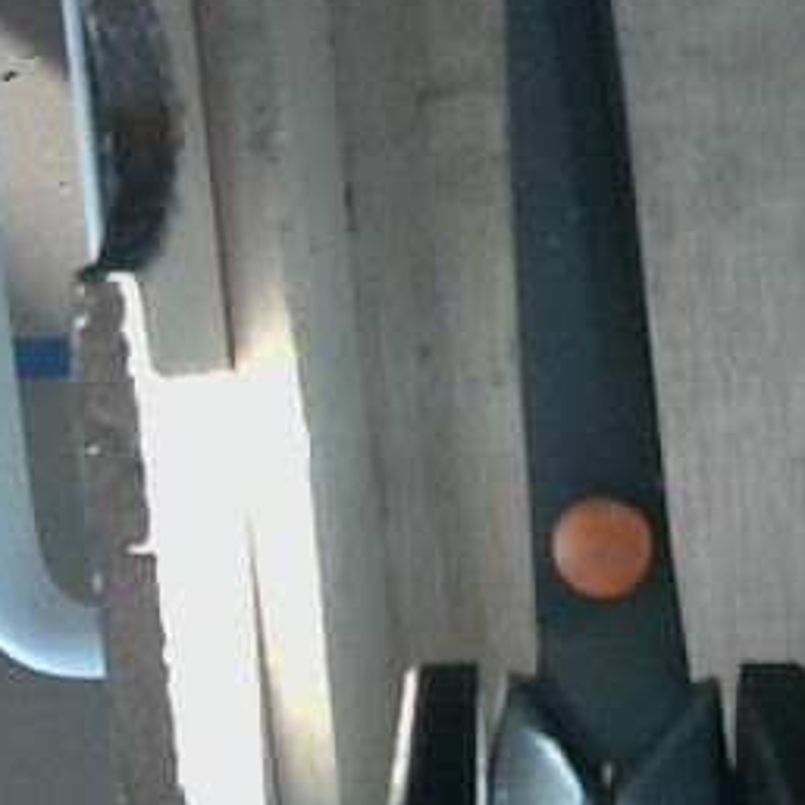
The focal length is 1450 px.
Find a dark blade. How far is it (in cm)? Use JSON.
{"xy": [615, 662], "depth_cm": 14.0}
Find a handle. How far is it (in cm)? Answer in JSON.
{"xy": [42, 631], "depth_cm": 21.5}
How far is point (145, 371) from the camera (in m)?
0.17
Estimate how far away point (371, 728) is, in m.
0.22
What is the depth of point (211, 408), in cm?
18.5
